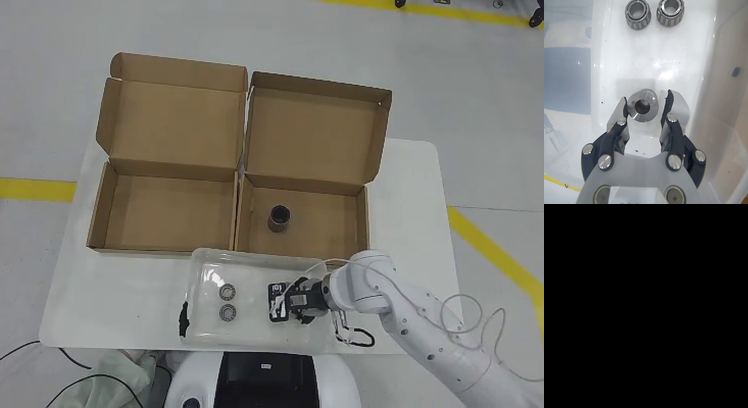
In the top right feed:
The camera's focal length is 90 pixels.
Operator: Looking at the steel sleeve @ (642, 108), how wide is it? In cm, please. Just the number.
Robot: 3.7
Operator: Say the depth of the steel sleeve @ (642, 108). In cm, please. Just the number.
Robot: 11.6
